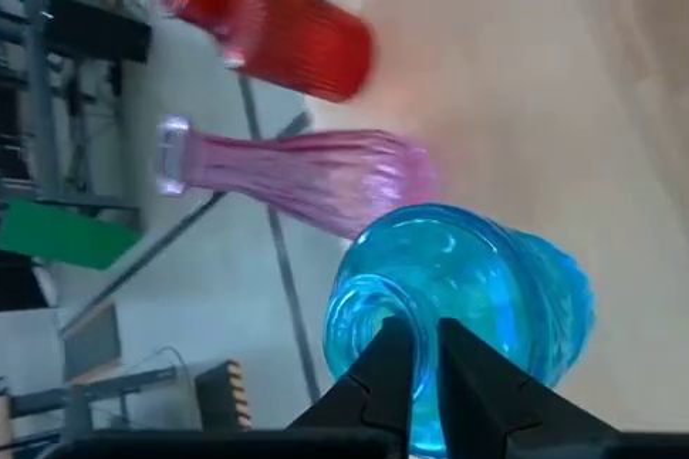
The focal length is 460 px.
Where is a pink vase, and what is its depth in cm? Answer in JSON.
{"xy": [337, 176], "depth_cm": 25.1}
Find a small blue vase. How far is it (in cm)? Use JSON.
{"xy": [435, 265], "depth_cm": 11.4}
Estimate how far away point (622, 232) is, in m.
0.209
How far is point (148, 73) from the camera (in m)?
2.990
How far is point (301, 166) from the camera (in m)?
0.240
